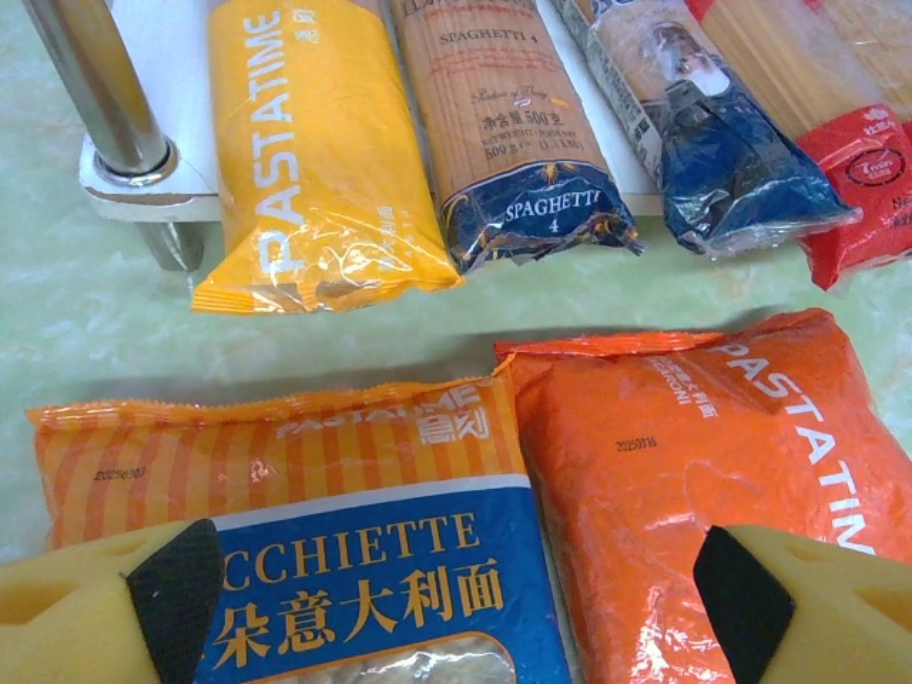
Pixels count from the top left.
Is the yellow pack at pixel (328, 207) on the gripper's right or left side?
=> Left.
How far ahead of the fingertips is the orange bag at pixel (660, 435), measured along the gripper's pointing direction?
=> ~10.9 cm.
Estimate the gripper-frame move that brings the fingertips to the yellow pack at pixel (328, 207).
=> Left 4.6 cm, up 2.0 cm, forward 11.6 cm.
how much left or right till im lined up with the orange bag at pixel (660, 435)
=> Right 7.8 cm.
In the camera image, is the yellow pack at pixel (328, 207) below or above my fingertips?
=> Above.
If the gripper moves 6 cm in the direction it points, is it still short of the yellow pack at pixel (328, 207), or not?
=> Yes.
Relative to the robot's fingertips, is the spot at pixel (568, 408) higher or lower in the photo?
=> Higher.
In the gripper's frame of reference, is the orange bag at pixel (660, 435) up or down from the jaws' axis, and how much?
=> Down 6.9 cm.
